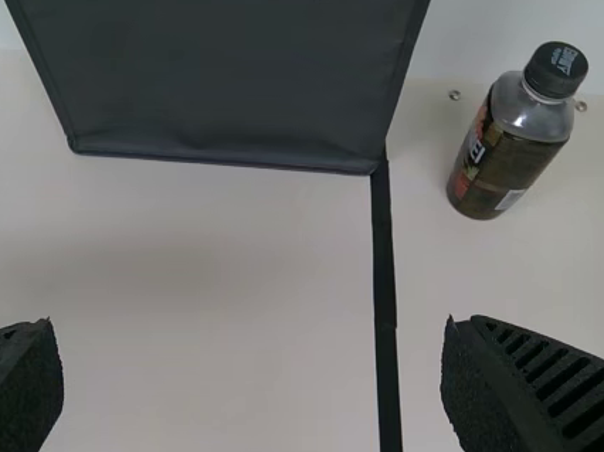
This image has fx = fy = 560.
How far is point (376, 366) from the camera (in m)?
0.458
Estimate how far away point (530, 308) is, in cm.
49.1
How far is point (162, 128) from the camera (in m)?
0.507
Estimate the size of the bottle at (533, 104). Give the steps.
Actual span: about 16.5 cm
Opposite edges: (476, 218), (564, 43)
Span in the image = sqrt((564 - 476)^2 + (218 - 43)^2) = 196 px
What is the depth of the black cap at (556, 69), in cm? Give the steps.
Actual span: about 4.0 cm
Opposite edges: (540, 94), (572, 46)
Span in the image = sqrt((572 - 540)^2 + (94 - 46)^2) = 58 px
Distance from the camera = focal length * actual span / span in the image = 560 * 4.0 / 58 = 38.6 cm
